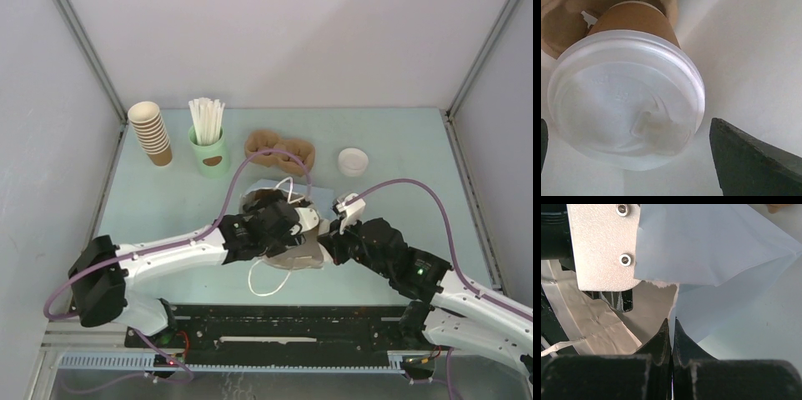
Operator: Measured from the camera, is the point at (789, 9) farther than the point at (767, 190)? True or false?
Robot: True
Operator: Does the point at (733, 83) or the point at (543, 155) sit farther from the camera?
Robot: point at (733, 83)
Operator: What's the distance to the point at (772, 149) from the camera position, in mm?
Robot: 103
